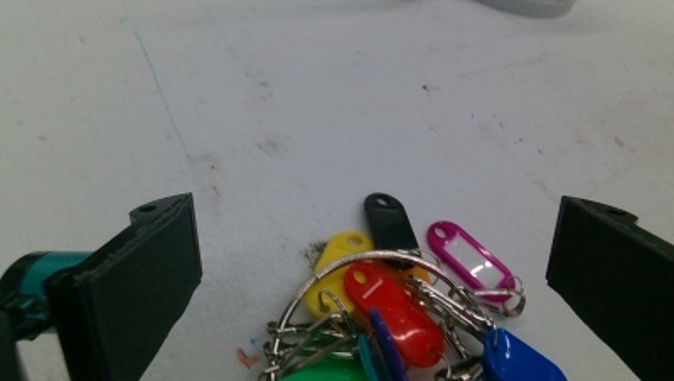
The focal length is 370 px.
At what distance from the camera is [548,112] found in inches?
10.72

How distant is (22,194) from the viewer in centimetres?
16.3

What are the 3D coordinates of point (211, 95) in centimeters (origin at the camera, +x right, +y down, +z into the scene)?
(-7.7, -5.8, 22.3)

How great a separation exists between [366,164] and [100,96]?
156 mm

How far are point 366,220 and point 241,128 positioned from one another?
8.9 cm

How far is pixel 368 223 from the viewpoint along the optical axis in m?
0.184

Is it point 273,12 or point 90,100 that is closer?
point 90,100

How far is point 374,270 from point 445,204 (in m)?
0.069

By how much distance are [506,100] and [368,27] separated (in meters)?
0.126

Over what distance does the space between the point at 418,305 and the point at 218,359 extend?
0.261 feet

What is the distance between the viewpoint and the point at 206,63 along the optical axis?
0.241 m

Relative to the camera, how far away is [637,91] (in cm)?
31.6

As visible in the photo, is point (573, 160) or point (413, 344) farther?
point (573, 160)

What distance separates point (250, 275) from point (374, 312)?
0.184ft

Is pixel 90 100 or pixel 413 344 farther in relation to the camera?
pixel 90 100

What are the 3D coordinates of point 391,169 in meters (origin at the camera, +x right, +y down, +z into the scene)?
(0.031, -0.012, 0.209)

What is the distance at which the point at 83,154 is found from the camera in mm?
182

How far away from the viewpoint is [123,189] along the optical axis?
17.3 centimetres

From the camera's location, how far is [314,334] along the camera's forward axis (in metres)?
0.135

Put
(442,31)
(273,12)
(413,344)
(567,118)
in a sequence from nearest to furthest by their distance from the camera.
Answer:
(413,344)
(567,118)
(273,12)
(442,31)

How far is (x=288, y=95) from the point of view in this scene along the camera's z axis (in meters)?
0.234

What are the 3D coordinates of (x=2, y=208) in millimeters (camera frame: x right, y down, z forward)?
(-145, 8, 158)

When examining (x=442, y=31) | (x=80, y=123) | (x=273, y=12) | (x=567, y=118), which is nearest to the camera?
(x=80, y=123)
